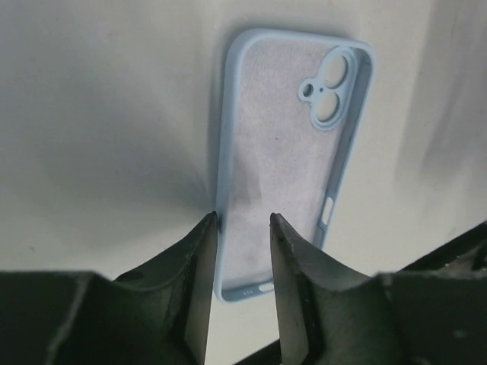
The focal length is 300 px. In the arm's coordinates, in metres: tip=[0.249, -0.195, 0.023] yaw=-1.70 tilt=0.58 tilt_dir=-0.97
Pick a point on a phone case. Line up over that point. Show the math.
Phone case: at (284, 148)
Going straight down, the gripper lands at: (230, 205)
Offset right in the picture: about 0.033 m
Offset up in the picture: about 0.026 m
Picture right, in the arm's axes = (cos(yaw), sin(yaw)) = (cos(-1.70), sin(-1.70)) = (-0.129, -0.992)
Picture up, in the arm's axes = (-sin(yaw), cos(yaw)) = (0.992, -0.129)
Move = offset right * picture right + offset up * picture up = 0.033 * (-0.129, -0.992) + 0.026 * (0.992, -0.129) = (0.022, -0.036) m
Goal = tip + move = (0.249, -0.195) + (0.022, -0.036) = (0.271, -0.231) m
Length of the move = sqrt(0.022^2 + (-0.036)^2) = 0.042 m
Lined up already (within 0.02 m)? 0.042 >= 0.02, so no
